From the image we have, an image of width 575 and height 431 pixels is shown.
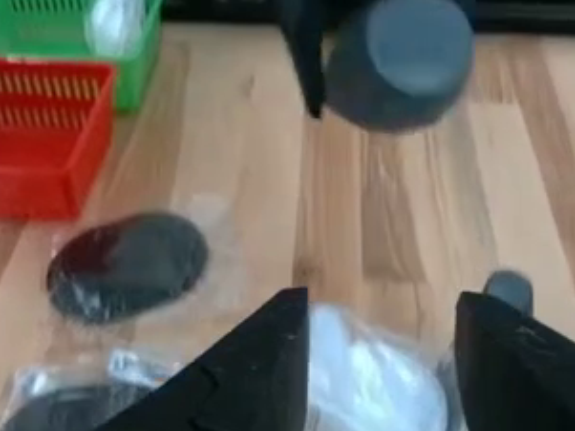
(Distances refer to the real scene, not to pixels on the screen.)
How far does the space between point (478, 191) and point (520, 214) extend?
34 millimetres

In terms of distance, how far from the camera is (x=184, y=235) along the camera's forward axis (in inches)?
15.99

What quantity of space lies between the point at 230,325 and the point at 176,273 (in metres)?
0.050

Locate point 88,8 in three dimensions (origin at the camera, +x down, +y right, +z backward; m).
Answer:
(-0.163, -0.155, -0.492)

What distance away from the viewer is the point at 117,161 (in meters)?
0.461

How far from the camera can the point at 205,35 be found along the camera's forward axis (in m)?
0.576

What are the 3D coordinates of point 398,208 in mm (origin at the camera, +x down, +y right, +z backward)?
(-5, 77, -424)

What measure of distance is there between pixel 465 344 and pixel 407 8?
0.115 meters

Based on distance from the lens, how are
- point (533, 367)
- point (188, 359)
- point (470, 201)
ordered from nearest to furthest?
1. point (533, 367)
2. point (188, 359)
3. point (470, 201)

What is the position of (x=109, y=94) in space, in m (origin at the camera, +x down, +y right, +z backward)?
(-0.085, -0.123, -0.439)

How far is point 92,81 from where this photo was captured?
0.447 metres

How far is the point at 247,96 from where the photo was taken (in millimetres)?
512

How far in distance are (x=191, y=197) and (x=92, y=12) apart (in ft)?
0.579

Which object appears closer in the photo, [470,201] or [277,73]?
[470,201]

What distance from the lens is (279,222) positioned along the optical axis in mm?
417

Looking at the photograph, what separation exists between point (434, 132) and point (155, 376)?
0.279 metres

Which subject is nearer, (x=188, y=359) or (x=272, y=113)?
(x=188, y=359)

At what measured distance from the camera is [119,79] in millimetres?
471

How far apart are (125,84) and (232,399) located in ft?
1.456

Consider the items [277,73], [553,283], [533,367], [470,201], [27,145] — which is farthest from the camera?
[277,73]

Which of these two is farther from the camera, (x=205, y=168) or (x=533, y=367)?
(x=205, y=168)

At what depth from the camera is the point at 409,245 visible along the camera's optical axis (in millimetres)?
402

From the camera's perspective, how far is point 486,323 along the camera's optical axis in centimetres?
8.9
